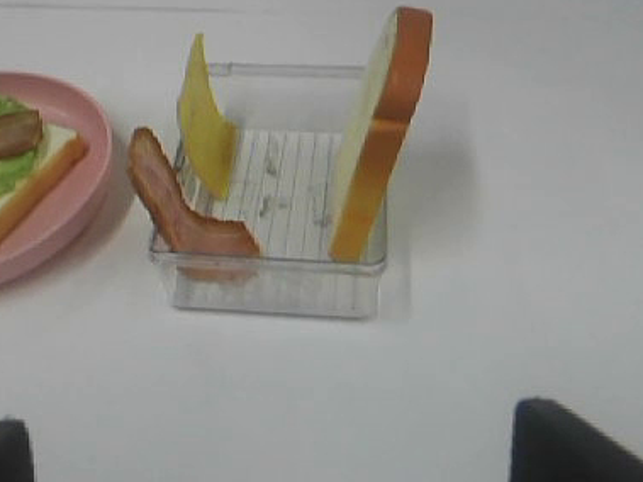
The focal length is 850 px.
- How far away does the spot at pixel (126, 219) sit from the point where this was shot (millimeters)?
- about 548 millimeters
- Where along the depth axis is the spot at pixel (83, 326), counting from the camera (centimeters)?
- about 48.5 centimeters
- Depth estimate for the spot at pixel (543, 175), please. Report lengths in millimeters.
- about 579 millimeters
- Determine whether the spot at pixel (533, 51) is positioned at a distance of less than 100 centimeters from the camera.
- yes
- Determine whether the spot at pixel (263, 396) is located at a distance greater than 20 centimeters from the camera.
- yes
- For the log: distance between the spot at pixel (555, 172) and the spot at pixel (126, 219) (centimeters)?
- about 28.6 centimeters
